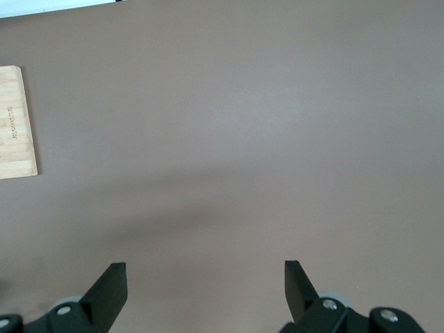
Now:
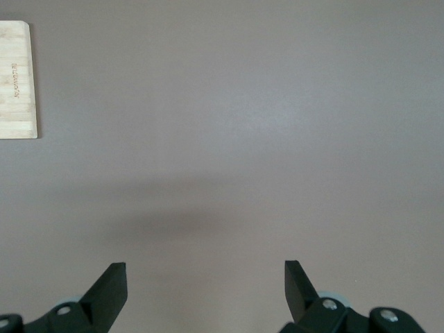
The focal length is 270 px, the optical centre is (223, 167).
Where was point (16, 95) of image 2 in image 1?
[14, 136]
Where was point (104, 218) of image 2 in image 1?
[108, 245]
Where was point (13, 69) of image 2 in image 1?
[9, 112]
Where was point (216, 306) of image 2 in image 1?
[223, 322]
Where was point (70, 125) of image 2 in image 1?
[68, 160]
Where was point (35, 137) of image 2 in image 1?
[35, 174]
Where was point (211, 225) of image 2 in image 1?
[211, 244]
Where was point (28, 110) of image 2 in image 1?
[26, 149]
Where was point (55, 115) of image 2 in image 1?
[53, 151]
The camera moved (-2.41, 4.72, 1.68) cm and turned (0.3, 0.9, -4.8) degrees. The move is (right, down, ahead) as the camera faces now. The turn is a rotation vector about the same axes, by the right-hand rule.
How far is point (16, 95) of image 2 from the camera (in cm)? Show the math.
Match in image 1: (14, 136)
Lens distortion: small
Without the rotation = (14, 136) rotated by (-0.3, -0.9, 4.8) degrees = (11, 119)
Shift in y = 119 - 95 = 24 px
Pixels from centre = 119 - 167 = -48 px
Depth = (focal length * move down - pixels from centre * move ahead) / shift = (270 * 4.72 - (-48) * 1.68) / 24 = (1274.4 - (-80.64)) / 24 = 1355.04 / 24 = 56.5 cm
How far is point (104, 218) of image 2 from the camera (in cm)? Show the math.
Match in image 1: (108, 245)
Lens distortion: small
Without the rotation = (108, 245) rotated by (-0.3, -0.9, 4.8) degrees = (97, 237)
Shift in y = 237 - 218 = 19 px
Pixels from centre = 237 - 167 = 70 px
Depth = (focal length * move down - pixels from centre * move ahead) / shift = (270 * 4.72 - 70 * 1.68) / 19 = (1274.4 - 117.6) / 19 = 1156.8 / 19 = 60.9 cm
